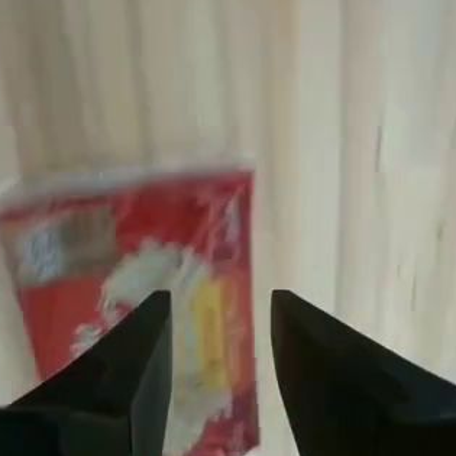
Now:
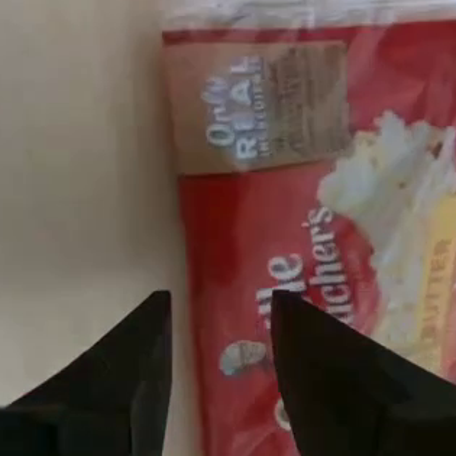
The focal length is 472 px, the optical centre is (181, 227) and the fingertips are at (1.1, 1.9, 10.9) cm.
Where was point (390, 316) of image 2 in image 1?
[178, 354]
